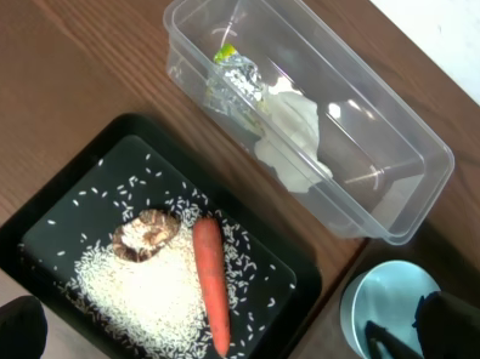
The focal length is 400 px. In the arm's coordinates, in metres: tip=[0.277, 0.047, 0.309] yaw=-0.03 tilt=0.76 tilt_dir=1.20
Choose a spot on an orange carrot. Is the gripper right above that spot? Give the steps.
Orange carrot: pixel (207, 235)
Where the gripper would land: (133, 285)
Error right in the image ≈ 0.066 m
Error up in the image ≈ 0.048 m
Image right, in the arm's axes = (cos(yaw), sin(yaw)) = (cos(-0.03), sin(-0.03)) = (1.000, -0.030)
Image up, in the arm's axes = (-sin(yaw), cos(yaw)) = (0.030, 1.000)
Move = error right × image right + error up × image up = 0.066 × (1.000, -0.030) + 0.048 × (0.030, 1.000) = (0.067, 0.046) m
Target = tip + move = (0.277, 0.047) + (0.067, 0.046) = (0.344, 0.093) m
Distance to move = √(0.067² + 0.046²) = 0.081 m
Lined up (within 0.02 m)? 0.081 ≥ 0.02, so no
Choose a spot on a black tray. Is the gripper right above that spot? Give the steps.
Black tray: pixel (48, 228)
Where the gripper would land: (133, 285)
Error right in the image ≈ -0.085 m
Error up in the image ≈ 0.052 m
Image right, in the arm's axes = (cos(yaw), sin(yaw)) = (cos(-0.03), sin(-0.03)) = (1.000, -0.030)
Image up, in the arm's axes = (-sin(yaw), cos(yaw)) = (0.030, 1.000)
Move = error right × image right + error up × image up = -0.085 × (1.000, -0.030) + 0.052 × (0.030, 1.000) = (-0.083, 0.055) m
Target = tip + move = (0.277, 0.047) + (-0.083, 0.055) = (0.194, 0.102) m
Distance to move = √((-0.083)² + 0.055²) = 0.100 m
Lined up (within 0.02 m)? 0.100 ≥ 0.02, so no
